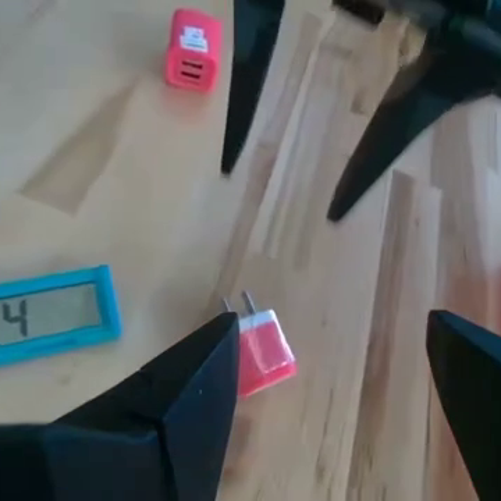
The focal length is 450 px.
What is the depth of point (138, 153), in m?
0.28
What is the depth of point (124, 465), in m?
0.05
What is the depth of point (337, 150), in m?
0.34
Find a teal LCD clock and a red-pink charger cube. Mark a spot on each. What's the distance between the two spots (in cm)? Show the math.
Teal LCD clock: pixel (45, 315), depth ≈ 20.6 cm
Red-pink charger cube: pixel (267, 363), depth ≈ 21.6 cm
Difference across the image ≈ 10.5 cm
Depth difference = 21.6 - 20.6 = 1.0 cm
Straight-line distance = √(difference across the image² + depth difference²) = √(10.5² + 1.0²) = 10.5 cm
